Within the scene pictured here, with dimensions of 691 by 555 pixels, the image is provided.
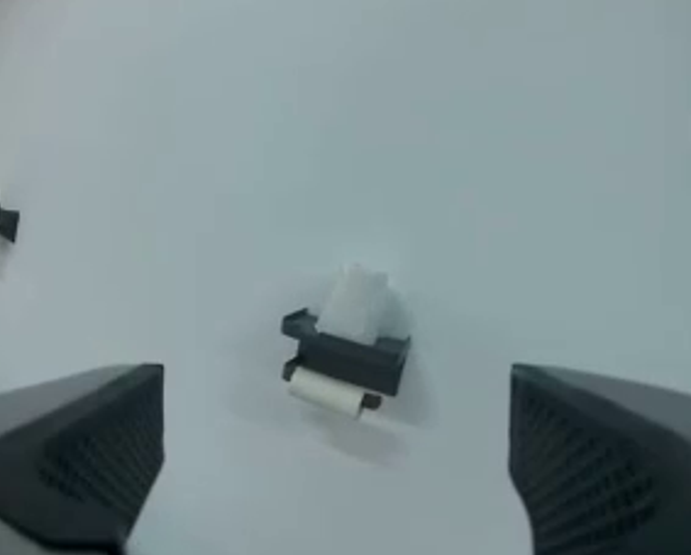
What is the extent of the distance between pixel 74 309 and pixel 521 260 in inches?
35.80

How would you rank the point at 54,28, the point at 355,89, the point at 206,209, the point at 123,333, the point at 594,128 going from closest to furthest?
the point at 594,128, the point at 355,89, the point at 206,209, the point at 123,333, the point at 54,28

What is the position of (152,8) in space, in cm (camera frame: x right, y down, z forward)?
(-46.8, -61.7, 65.1)

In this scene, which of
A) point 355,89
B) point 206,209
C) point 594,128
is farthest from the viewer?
point 206,209

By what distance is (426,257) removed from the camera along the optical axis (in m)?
0.509

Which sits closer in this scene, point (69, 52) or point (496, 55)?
point (496, 55)

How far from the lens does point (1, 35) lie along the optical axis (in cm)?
92.1

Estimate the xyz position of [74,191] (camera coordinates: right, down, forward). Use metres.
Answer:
(-0.653, -0.175, 0.741)

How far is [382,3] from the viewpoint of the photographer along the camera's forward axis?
19.47 inches

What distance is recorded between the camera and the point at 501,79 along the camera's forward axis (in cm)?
45.4

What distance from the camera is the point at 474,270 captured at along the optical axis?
0.490 m

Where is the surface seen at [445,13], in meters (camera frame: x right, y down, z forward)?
(0.164, -0.403, 0.466)

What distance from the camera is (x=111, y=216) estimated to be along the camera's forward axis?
0.698m

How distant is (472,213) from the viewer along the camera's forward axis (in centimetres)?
48.5

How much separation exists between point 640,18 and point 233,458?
97.9 cm

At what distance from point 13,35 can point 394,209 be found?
1.590 metres

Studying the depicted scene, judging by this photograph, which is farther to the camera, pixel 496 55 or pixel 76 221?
pixel 76 221

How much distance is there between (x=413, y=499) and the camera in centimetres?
54.0

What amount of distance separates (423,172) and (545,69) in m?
0.237

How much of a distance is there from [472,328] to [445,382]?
84 millimetres

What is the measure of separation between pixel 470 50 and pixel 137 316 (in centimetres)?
76.5

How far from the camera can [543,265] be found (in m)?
0.462

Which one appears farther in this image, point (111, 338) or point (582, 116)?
point (111, 338)
